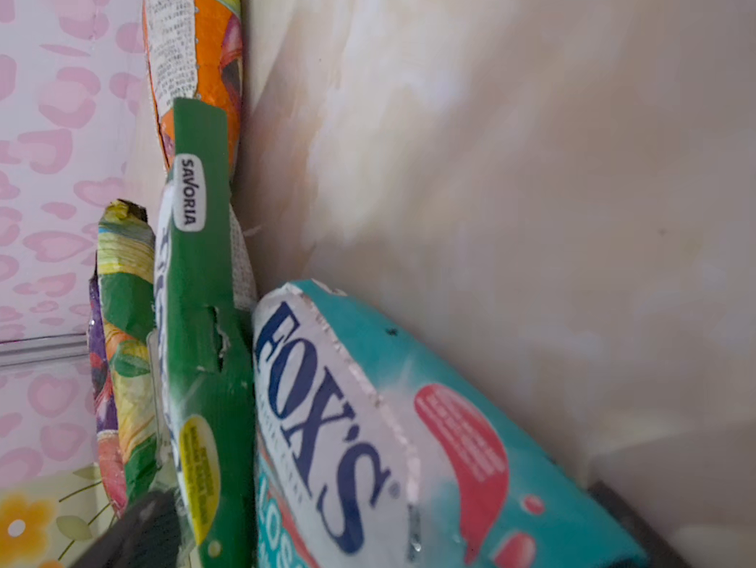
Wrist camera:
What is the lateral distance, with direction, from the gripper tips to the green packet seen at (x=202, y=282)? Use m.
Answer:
0.052 m left, roughly.
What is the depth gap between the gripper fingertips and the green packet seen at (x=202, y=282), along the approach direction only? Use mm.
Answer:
Approximately 62 mm.
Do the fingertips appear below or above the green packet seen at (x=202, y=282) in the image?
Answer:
The fingertips appear below the green packet seen at (x=202, y=282) in the image.
